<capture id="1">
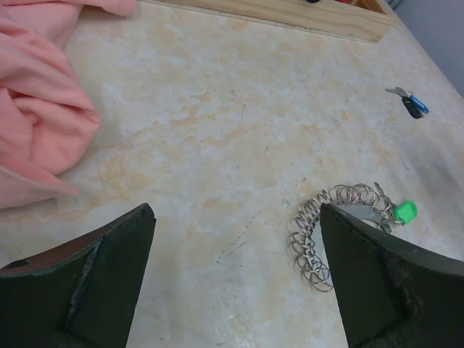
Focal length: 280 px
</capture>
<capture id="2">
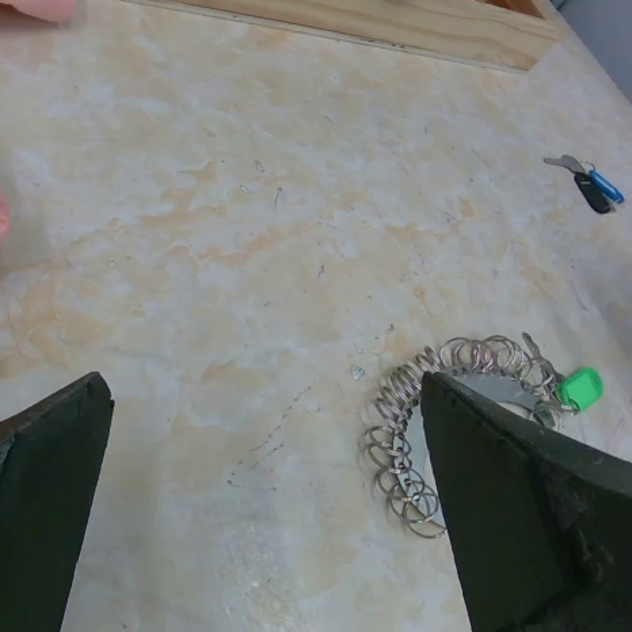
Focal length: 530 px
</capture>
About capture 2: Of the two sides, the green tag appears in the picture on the right.
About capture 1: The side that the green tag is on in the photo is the right.
